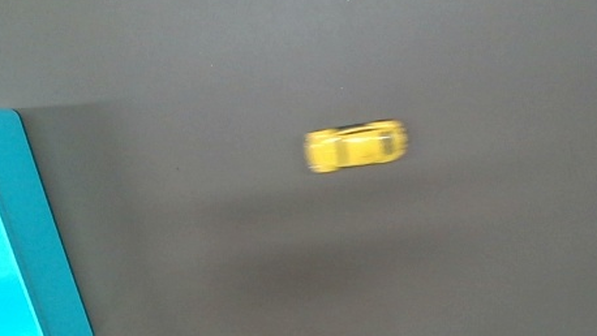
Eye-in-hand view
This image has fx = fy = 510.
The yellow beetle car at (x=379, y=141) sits 57 cm from the camera.
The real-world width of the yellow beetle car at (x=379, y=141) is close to 4 cm.
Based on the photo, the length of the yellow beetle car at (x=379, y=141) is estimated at 12 cm.
